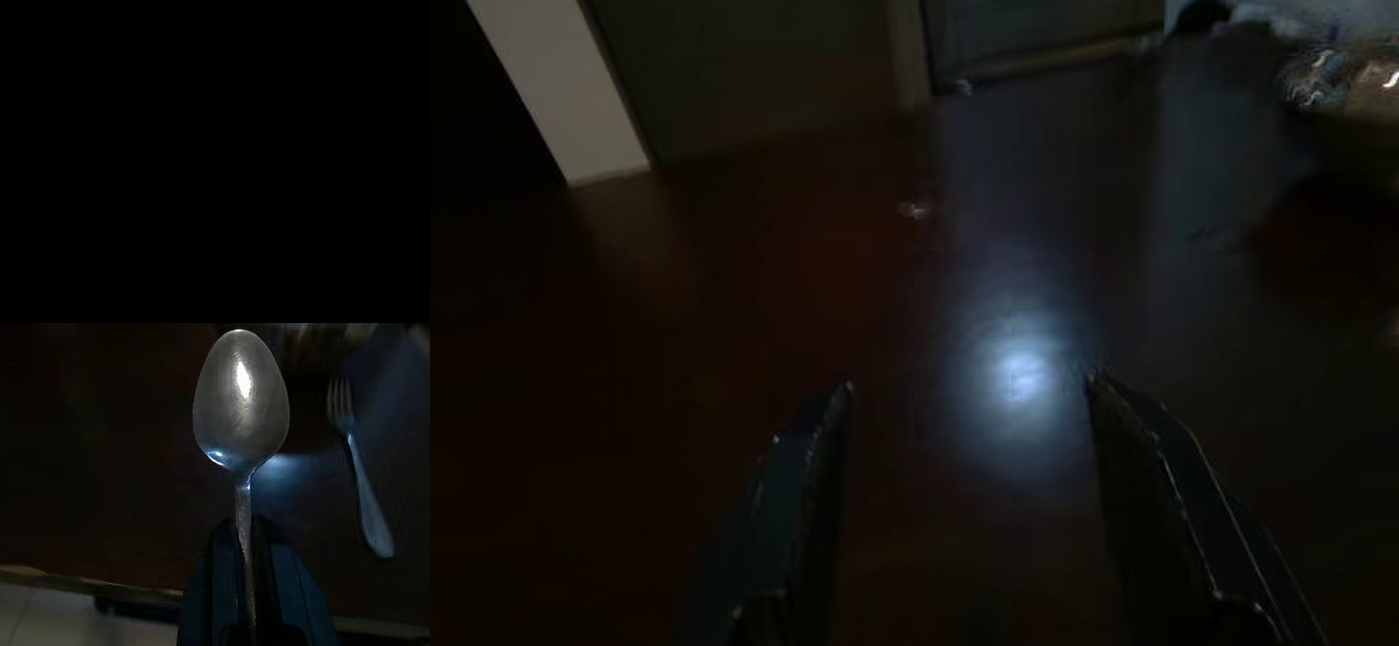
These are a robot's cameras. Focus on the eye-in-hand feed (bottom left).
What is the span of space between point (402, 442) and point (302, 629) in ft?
0.763

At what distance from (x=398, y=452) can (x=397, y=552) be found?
9.1cm

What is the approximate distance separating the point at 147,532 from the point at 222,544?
0.320 ft

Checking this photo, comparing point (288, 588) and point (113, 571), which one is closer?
point (288, 588)

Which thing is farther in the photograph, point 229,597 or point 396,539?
point 396,539

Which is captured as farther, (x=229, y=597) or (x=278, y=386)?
(x=278, y=386)

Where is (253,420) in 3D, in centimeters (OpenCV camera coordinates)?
(1.4, -2.3, 11.4)

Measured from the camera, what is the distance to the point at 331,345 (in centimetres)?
23.2

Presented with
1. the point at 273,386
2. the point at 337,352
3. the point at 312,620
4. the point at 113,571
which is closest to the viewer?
the point at 312,620

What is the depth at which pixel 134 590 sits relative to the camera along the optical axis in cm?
16.0

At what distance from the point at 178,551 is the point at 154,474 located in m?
0.057

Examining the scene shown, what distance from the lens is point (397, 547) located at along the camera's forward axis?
18.6 cm

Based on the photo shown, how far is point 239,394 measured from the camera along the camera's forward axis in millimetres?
114

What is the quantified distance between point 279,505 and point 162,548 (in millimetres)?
78

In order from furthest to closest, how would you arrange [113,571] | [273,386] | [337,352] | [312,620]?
[337,352], [113,571], [273,386], [312,620]

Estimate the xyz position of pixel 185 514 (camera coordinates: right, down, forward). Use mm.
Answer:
(-18, 18, 187)

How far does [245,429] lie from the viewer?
114 millimetres

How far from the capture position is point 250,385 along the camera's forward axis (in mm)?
115

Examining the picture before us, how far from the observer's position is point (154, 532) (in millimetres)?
178

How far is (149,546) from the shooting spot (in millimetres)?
172

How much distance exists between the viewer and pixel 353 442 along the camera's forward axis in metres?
0.243

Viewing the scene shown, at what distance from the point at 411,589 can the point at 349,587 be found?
0.035 m

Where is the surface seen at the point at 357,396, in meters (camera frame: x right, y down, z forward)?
(0.128, -0.079, 0.283)
